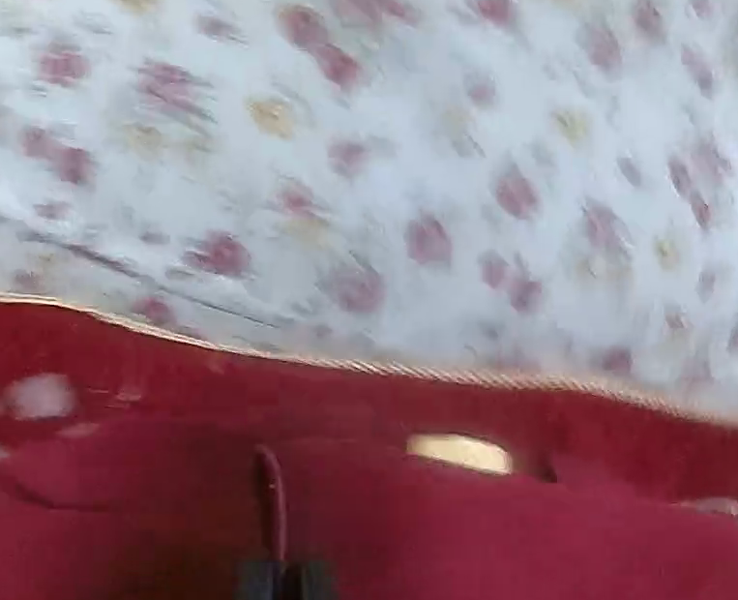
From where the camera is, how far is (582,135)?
1.104 feet

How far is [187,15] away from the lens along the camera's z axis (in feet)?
0.952

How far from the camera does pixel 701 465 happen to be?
0.367 meters

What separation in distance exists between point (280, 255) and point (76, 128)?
132 millimetres

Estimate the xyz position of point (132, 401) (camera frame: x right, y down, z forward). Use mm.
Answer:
(-117, 48, 275)

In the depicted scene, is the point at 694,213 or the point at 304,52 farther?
the point at 694,213

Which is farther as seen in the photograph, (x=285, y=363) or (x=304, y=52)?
(x=285, y=363)

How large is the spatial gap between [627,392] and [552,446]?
9.2cm

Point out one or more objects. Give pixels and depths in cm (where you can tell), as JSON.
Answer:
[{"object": "pale label", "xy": [459, 451]}, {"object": "floral bedsheet", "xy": [295, 62], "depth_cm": 30.1}]

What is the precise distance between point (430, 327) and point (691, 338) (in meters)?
0.197

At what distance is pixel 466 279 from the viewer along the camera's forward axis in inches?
13.49

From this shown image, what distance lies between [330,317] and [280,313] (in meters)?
0.029

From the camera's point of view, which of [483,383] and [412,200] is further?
[483,383]

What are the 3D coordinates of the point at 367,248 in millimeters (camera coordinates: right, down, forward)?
(-1, -29, 328)

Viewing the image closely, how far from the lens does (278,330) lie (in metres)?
0.337

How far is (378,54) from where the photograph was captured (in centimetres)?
30.6

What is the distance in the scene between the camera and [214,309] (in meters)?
0.327

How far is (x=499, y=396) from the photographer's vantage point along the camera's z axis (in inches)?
14.07
